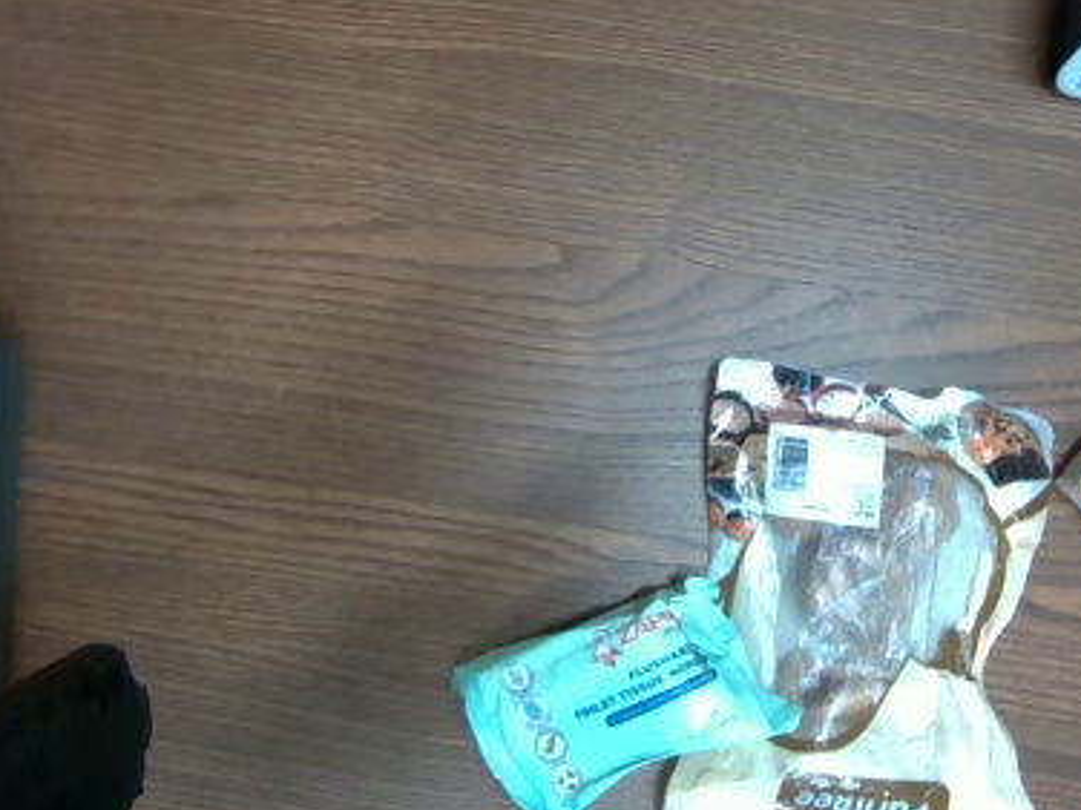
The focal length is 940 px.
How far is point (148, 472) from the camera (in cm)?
40.0
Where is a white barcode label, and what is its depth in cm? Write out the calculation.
Position in the image: (826, 475)
Edges: (767, 468), (881, 482)
Size in the image = √((881 - 767)² + (482 - 468)²) = 115 px
Real size ≈ 4.8 cm
Distance = focal length · real size / size in the image = 940 · 4.8 / 115 = 39.2 cm
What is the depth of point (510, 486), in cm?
41.1
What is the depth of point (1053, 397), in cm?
43.3
